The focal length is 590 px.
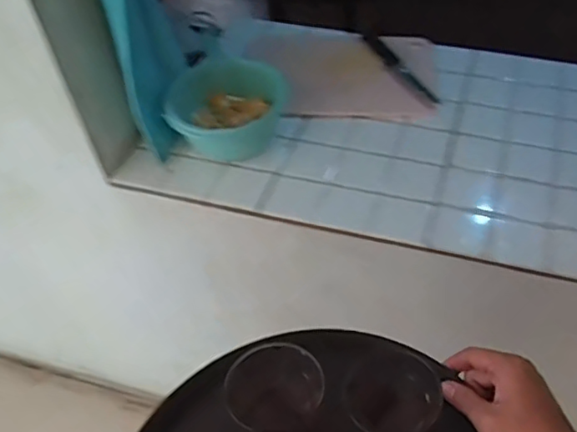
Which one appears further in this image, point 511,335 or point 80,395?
point 80,395

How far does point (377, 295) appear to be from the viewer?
38.51 inches

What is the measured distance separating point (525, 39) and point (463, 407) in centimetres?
79.1

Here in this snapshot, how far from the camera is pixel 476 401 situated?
505mm

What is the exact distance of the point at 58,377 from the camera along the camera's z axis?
5.708 ft

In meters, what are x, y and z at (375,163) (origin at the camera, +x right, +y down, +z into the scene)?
(0.137, -0.083, 0.921)

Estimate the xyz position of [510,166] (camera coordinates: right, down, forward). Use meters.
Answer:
(0.346, -0.078, 0.893)

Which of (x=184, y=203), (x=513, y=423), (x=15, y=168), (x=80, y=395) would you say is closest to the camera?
(x=513, y=423)

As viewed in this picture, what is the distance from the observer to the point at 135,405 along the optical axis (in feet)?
5.51

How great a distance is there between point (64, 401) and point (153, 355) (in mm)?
419

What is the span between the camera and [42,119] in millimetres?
886

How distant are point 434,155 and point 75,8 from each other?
0.56m

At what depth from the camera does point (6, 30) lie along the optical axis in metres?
0.77

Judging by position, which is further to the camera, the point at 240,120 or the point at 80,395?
the point at 80,395

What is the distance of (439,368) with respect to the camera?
55.3 cm

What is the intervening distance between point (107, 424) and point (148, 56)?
1.13 meters

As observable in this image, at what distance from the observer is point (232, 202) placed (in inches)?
34.63

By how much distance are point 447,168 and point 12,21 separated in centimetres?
61.8

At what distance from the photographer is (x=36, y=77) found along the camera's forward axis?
0.82 metres

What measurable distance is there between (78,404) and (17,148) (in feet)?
3.14

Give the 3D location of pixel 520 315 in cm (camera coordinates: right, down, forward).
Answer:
(36.1, 15.6, 89.2)

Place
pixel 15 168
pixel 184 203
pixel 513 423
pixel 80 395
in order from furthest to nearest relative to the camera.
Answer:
pixel 80 395 > pixel 15 168 > pixel 184 203 > pixel 513 423

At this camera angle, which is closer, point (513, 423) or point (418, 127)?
point (513, 423)
